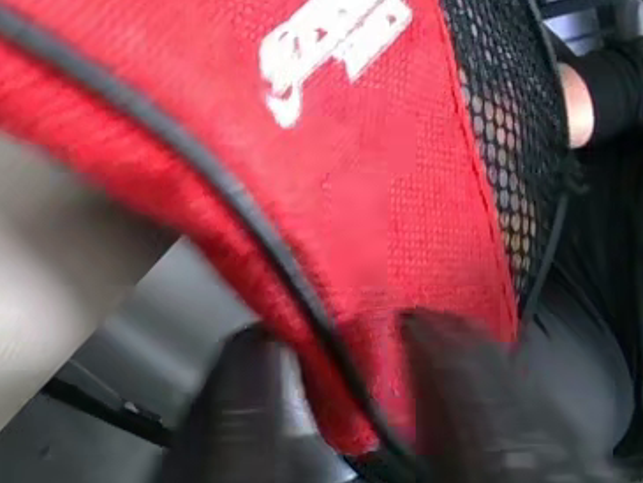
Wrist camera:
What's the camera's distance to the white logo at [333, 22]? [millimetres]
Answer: 119 millimetres
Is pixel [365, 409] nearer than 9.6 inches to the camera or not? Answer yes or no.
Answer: Yes
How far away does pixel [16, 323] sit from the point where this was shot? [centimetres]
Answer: 10.7 centimetres
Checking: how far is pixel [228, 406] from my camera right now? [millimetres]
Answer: 76 millimetres
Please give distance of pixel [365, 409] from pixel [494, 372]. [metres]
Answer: 0.032 metres
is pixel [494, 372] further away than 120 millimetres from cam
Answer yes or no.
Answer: No
